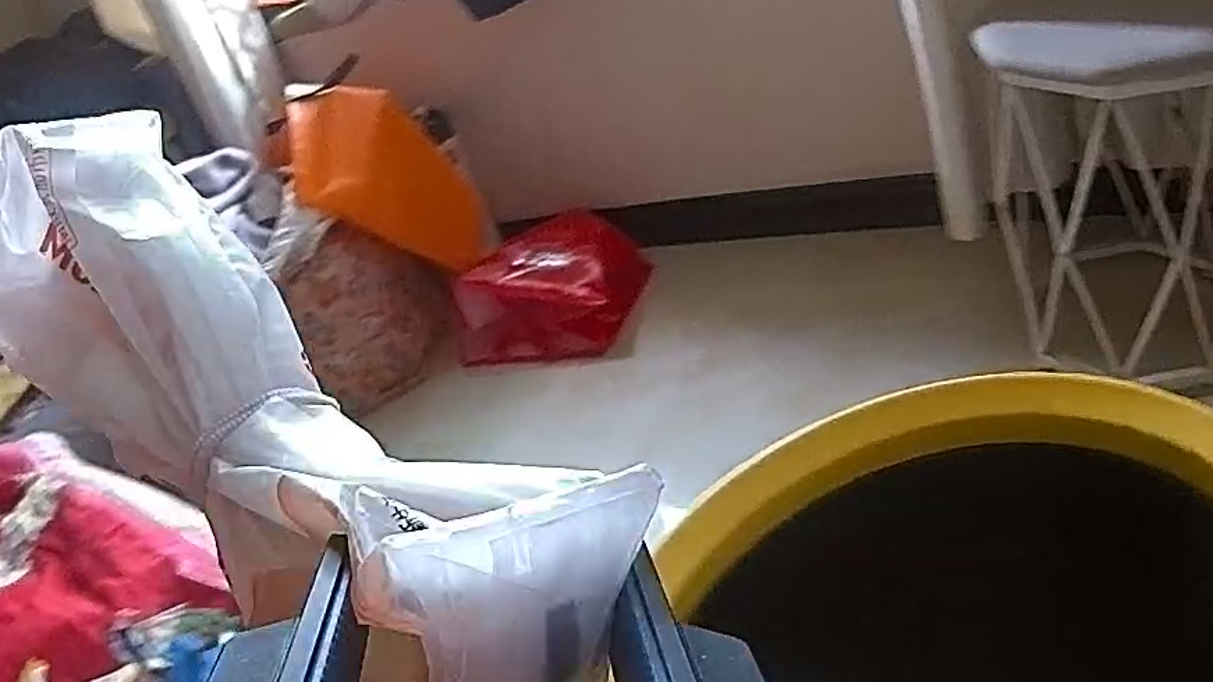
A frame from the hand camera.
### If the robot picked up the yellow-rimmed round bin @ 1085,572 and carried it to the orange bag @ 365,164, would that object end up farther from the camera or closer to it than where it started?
Farther.

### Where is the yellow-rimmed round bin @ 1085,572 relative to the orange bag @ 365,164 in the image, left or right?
Right.

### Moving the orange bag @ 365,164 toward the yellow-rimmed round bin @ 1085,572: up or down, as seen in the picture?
Down.

